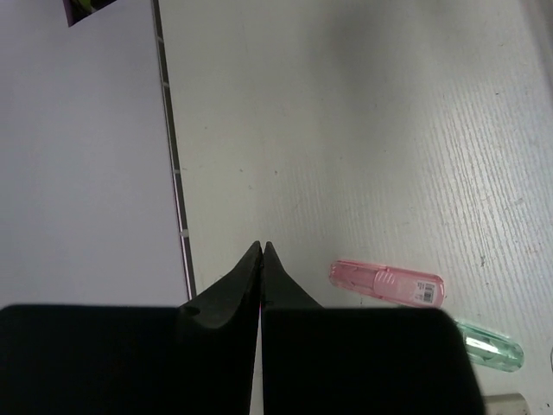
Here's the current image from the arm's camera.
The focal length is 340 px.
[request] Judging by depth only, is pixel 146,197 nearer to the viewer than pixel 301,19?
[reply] no
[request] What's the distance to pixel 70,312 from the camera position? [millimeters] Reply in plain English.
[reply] About 34 mm from the camera.
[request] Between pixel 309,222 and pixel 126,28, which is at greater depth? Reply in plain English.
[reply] Pixel 126,28, by depth.
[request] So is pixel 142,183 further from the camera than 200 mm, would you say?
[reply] yes
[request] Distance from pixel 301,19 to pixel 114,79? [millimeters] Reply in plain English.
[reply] About 222 mm.
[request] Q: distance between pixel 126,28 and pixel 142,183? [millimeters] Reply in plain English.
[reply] It comes to 181 mm.
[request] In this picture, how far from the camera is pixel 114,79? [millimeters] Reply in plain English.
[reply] Approximately 381 mm.
